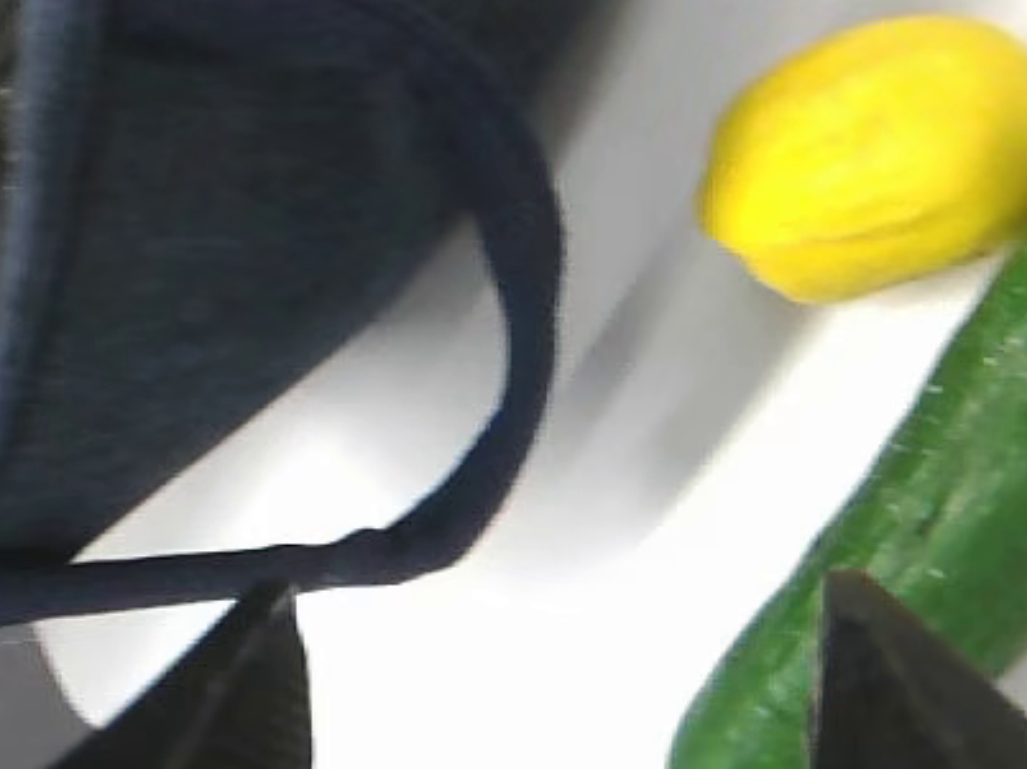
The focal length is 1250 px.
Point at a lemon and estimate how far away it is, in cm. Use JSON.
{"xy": [887, 157], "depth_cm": 20.8}
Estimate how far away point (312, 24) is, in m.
0.20
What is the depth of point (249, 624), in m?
0.10
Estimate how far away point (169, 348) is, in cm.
22.2
